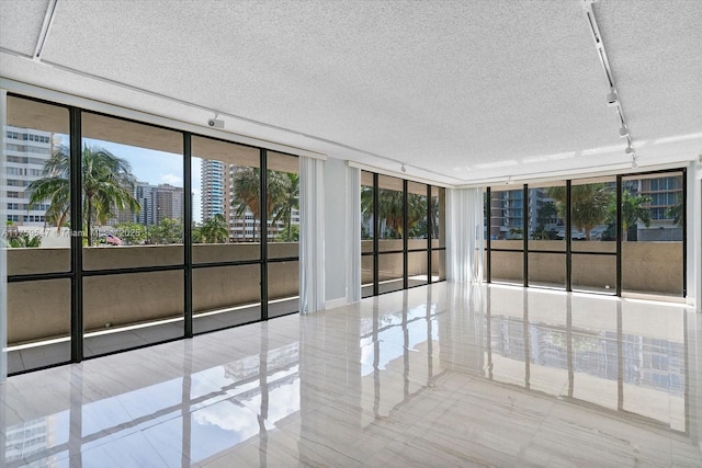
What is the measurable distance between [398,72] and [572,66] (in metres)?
1.46

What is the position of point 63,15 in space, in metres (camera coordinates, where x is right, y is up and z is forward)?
(-1.92, 1.46, 2.46)

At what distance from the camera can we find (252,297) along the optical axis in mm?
7441

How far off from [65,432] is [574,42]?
467 cm

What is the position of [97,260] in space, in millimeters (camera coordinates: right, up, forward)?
(-3631, -376, 5273)

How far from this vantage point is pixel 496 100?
394 cm

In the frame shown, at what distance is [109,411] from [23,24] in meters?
2.91

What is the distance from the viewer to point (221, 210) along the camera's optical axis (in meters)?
6.43

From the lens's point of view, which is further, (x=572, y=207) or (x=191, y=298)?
(x=572, y=207)

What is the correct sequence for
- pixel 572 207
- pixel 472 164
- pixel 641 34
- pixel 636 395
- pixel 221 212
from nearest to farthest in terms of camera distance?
1. pixel 641 34
2. pixel 636 395
3. pixel 221 212
4. pixel 472 164
5. pixel 572 207

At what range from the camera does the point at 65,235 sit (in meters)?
4.25

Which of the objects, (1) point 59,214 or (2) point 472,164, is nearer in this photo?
(1) point 59,214

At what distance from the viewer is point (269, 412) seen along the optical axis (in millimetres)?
2934

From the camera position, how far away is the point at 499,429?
2650 millimetres

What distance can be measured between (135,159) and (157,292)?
2.17 m

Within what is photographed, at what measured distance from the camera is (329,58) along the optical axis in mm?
3037

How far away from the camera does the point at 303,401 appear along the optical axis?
312 centimetres

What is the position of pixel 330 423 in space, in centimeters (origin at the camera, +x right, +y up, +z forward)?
(-15, -142, 276)

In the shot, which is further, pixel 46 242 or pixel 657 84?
pixel 46 242

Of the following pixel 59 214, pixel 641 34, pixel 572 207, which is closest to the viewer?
pixel 641 34

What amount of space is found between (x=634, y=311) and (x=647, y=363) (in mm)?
3187

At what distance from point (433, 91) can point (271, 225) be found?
422cm

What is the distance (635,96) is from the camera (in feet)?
12.5
